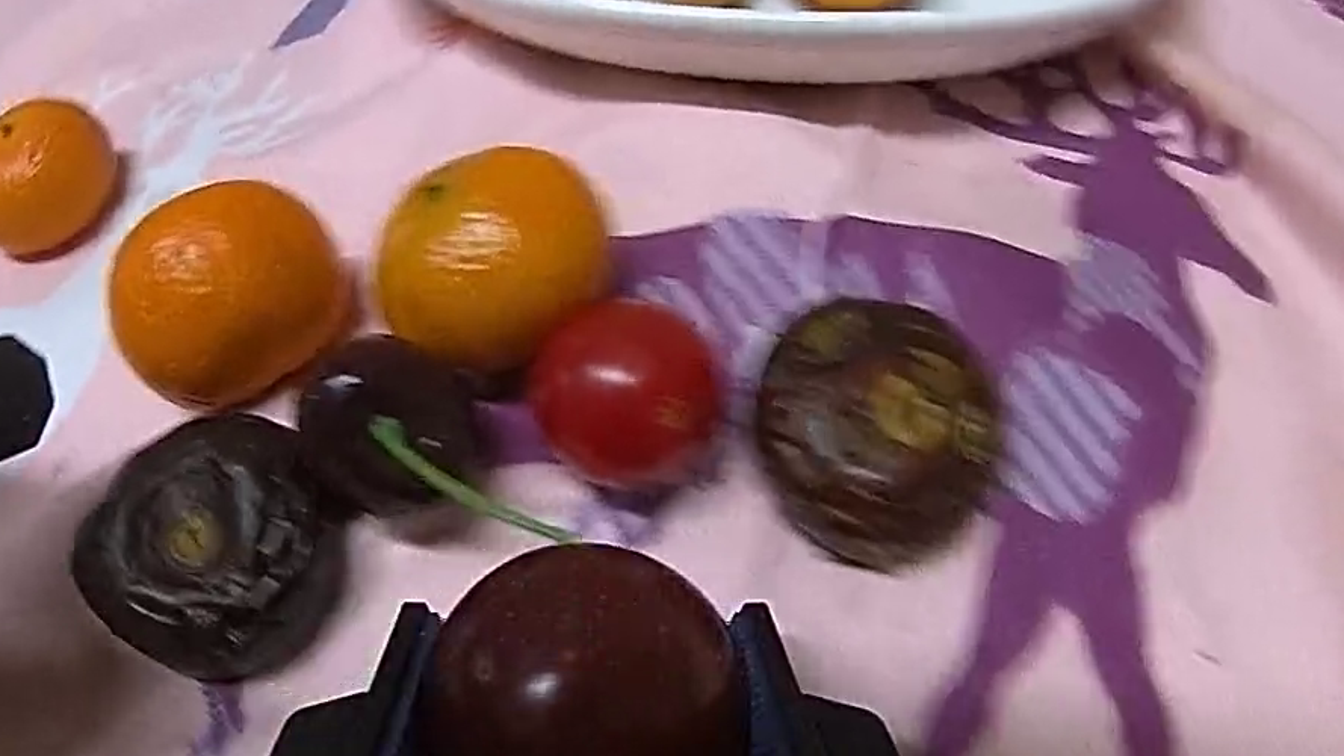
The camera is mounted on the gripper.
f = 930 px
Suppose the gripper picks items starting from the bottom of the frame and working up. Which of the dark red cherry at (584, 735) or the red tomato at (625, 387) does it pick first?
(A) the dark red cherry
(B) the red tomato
(A) the dark red cherry

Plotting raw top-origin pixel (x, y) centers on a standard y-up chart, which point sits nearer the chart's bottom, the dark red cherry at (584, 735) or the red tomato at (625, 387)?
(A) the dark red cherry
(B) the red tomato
(B) the red tomato

